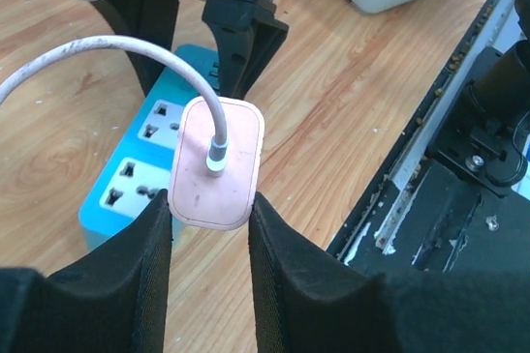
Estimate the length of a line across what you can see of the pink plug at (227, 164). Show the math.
True span ≈ 2.6 cm
Opposite edges: (175, 156), (258, 170)
Span in pixels = √((258 − 175)² + (170 − 156)²) = 84 px
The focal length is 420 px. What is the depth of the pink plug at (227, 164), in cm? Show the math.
Distance = focal length × true span / span in pixels = 420 × 2.6 / 84 = 13.0 cm
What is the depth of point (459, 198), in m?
0.33
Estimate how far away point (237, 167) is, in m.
0.13
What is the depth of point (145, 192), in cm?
22.9
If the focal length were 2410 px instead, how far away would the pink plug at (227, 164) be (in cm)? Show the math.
Distance = focal length × true span / span in pixels = 2410 × 2.6 / 84 = 74.6 cm
